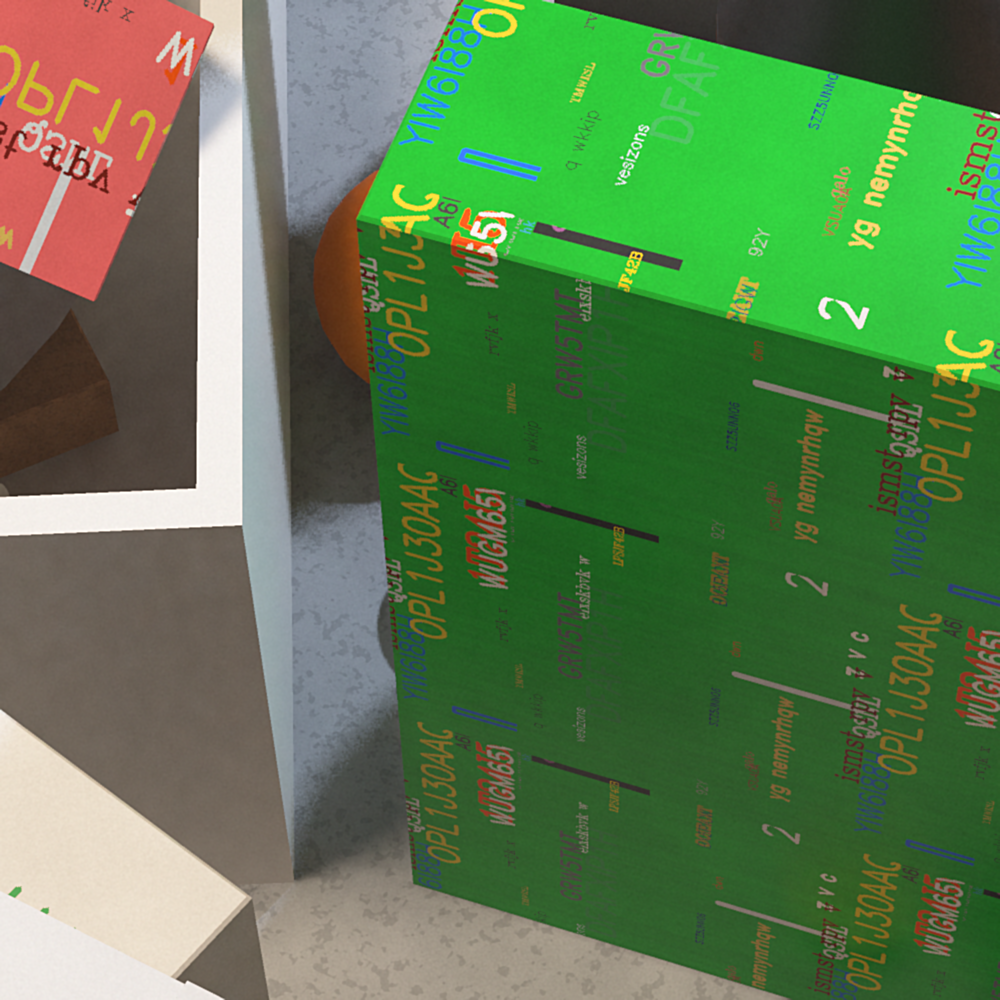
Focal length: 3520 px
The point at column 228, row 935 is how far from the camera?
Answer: about 70.4 cm
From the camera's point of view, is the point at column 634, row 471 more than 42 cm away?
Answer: yes
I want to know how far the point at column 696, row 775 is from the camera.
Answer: about 80.9 cm
